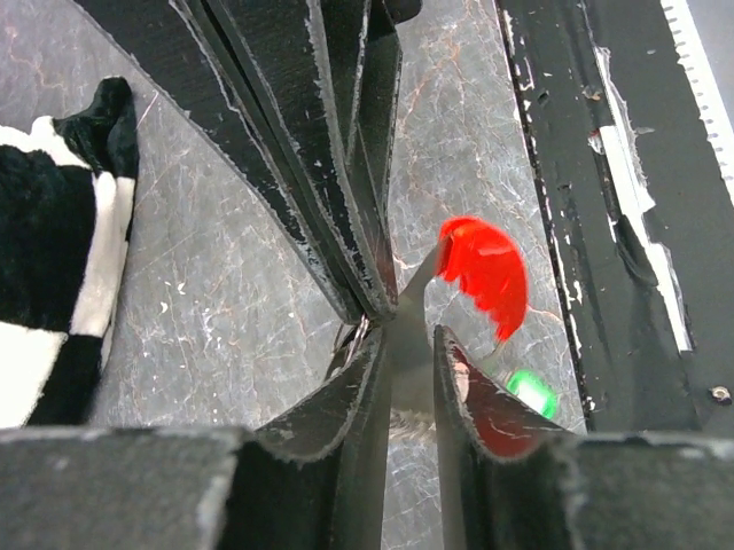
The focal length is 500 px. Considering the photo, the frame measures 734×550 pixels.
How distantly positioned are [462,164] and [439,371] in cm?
29.8

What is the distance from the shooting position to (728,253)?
0.936 feet

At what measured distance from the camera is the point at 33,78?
685 mm

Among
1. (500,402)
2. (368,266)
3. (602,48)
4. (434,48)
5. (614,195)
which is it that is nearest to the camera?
(500,402)

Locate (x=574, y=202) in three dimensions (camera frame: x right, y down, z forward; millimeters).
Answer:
(147, -52, 339)

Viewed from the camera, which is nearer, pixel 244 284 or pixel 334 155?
pixel 334 155

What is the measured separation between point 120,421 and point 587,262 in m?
0.422

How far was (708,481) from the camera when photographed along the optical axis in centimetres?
2.9

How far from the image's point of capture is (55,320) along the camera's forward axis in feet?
1.426

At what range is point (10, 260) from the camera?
0.414m

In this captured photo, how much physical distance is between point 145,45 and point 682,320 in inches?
12.29

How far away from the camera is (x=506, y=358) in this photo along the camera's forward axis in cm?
33.2

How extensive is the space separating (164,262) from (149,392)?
0.398 ft

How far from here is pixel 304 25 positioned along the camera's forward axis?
8.4 cm

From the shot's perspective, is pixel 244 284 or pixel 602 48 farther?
pixel 244 284

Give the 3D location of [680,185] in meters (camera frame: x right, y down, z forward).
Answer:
(0.207, -0.060, 0.307)

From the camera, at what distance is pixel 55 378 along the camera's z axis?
443 mm

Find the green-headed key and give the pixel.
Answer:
(531,393)
